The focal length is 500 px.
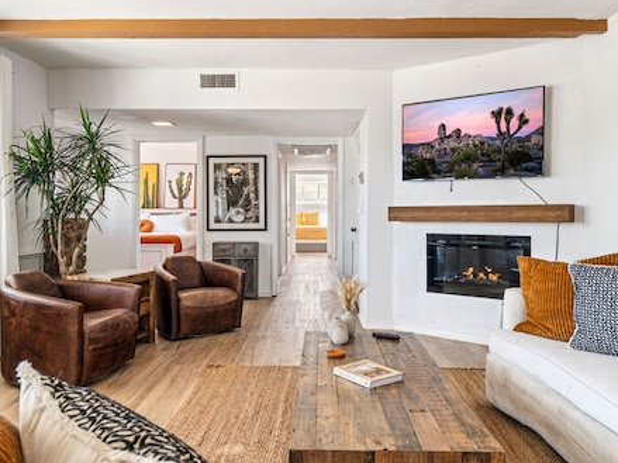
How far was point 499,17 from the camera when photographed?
11.4 ft

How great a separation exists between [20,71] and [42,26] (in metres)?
1.01

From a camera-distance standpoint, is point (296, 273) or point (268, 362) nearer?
point (268, 362)

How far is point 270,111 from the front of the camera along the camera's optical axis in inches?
195

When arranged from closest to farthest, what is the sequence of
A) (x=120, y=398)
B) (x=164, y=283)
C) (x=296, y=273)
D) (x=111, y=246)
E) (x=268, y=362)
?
(x=120, y=398), (x=268, y=362), (x=164, y=283), (x=111, y=246), (x=296, y=273)

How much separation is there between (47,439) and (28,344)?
2.88 m

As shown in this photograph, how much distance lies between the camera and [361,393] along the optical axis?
2033 mm

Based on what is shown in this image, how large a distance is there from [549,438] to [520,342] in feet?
1.60

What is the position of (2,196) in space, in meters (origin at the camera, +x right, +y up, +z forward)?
(-2.34, 0.27, 3.81)

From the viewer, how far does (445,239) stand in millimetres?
4544

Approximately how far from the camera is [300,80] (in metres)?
4.72

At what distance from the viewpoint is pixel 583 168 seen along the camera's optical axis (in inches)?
153

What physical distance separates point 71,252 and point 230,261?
2664 mm

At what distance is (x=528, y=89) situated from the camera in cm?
399

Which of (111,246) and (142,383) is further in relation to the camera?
(111,246)

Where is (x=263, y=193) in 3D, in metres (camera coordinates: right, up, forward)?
(-0.60, 0.52, 6.67)

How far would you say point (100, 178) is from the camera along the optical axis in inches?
160

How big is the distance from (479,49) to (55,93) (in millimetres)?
3955

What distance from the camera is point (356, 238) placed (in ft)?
20.0

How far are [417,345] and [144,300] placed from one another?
8.69 feet

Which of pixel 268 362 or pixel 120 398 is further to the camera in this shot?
pixel 268 362

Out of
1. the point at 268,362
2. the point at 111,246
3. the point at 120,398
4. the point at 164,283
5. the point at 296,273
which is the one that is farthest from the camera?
the point at 296,273

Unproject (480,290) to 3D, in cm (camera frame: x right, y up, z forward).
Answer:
(152, -52, 439)
